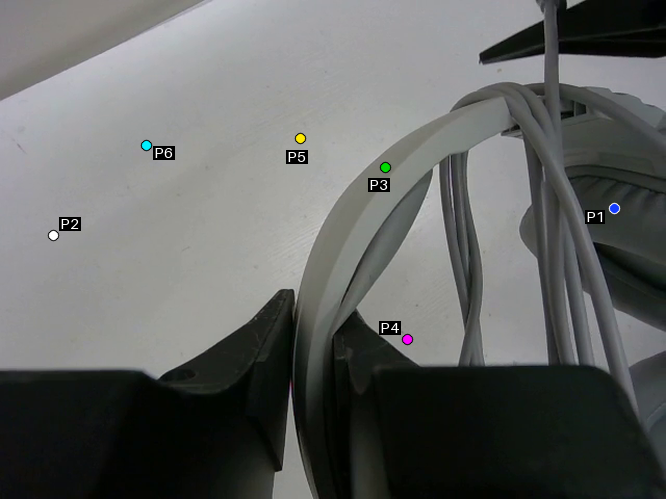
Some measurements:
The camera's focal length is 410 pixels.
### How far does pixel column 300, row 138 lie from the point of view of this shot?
492 millimetres

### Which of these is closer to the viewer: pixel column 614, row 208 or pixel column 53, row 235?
pixel column 614, row 208

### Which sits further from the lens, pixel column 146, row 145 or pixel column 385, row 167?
pixel column 146, row 145

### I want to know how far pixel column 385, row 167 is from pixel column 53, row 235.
468 millimetres

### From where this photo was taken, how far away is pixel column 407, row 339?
456 millimetres

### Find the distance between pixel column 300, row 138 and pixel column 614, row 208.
395 millimetres

